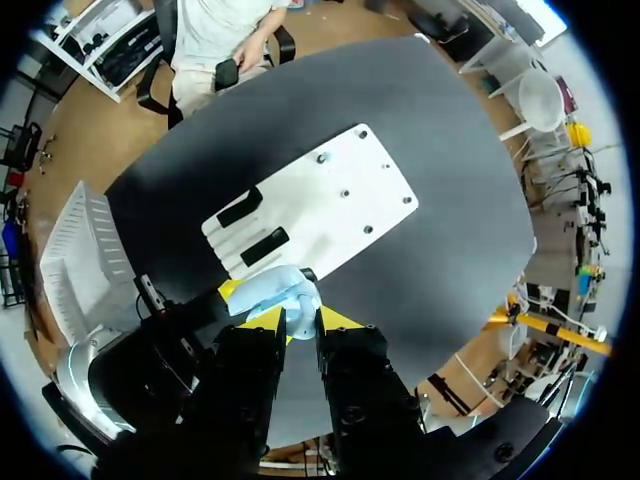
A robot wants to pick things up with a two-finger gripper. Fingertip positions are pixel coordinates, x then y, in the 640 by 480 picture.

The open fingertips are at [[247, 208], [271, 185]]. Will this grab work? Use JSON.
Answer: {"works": false, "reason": "finger_hits_object"}

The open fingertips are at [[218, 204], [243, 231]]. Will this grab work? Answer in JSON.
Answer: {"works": true}

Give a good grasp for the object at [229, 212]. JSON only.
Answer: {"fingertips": [[234, 197], [251, 222]]}

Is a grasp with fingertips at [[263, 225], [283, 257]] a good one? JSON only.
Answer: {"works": true}

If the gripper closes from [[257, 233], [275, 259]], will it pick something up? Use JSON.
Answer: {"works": true}

